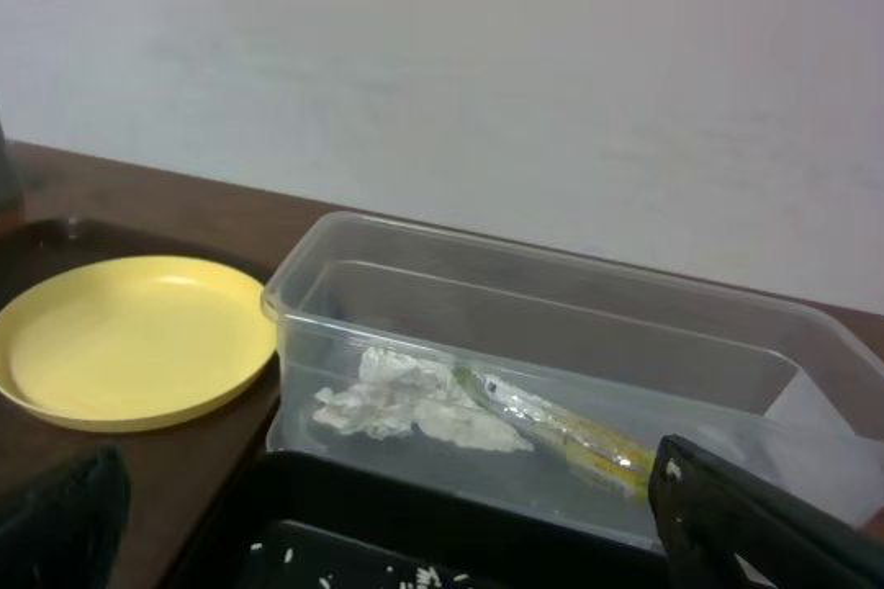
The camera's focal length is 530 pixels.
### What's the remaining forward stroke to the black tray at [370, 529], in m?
Roughly 0.114 metres.

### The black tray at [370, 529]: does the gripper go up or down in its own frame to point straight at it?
In the end effector's frame, the vertical direction toward the black tray at [370, 529] is down.

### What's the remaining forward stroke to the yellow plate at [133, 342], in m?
Roughly 0.245 metres.

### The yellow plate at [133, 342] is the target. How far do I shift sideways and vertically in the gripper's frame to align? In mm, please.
The gripper should go 171 millimetres left and 113 millimetres down.

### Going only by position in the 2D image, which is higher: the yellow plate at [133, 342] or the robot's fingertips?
The yellow plate at [133, 342] is higher in the 2D image.

